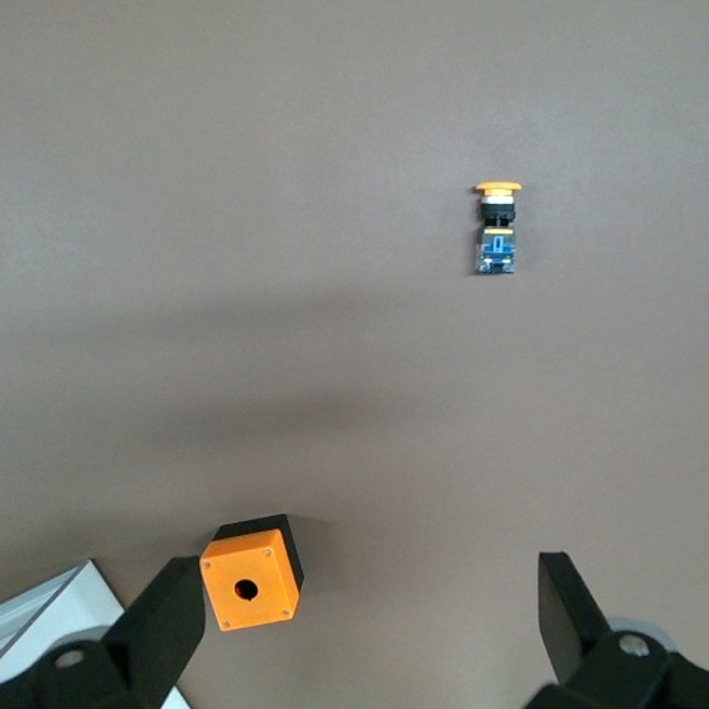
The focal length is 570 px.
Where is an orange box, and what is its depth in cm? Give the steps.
Location: (251, 572)
Edge pixels: (242, 522), (261, 623)
Apparent span = sqrt((261 - 242)**2 + (623 - 522)**2) = 103 px
True span ~ 9.7 cm
Distance from the camera = focal length * true span / apparent span = 570 * 9.7 / 103 = 53.7 cm
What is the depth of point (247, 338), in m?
0.54
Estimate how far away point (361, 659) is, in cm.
61.6
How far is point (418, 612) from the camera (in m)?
0.60
